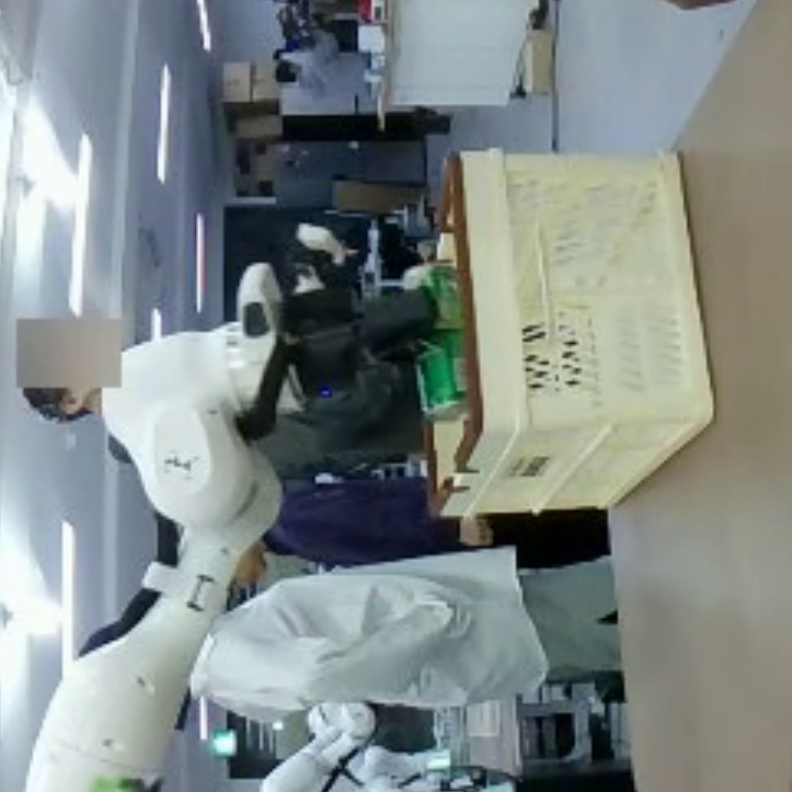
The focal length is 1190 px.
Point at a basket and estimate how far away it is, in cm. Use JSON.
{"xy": [580, 326], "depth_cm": 96.3}
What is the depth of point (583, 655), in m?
2.231
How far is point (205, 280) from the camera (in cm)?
566.4
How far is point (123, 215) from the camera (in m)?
5.426
